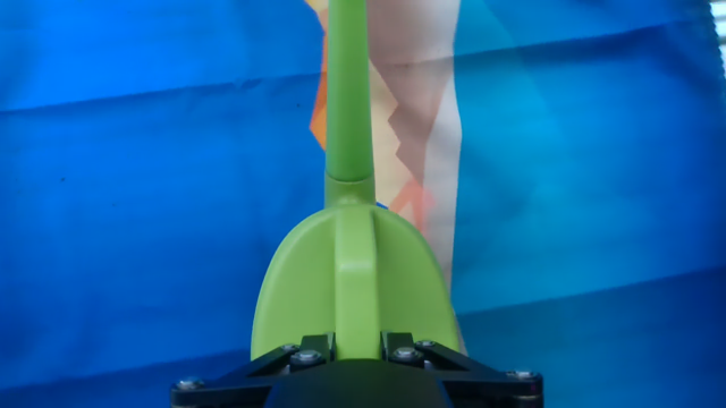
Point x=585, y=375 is 0.0 inches above the table.
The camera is 17.6 inches above the table.
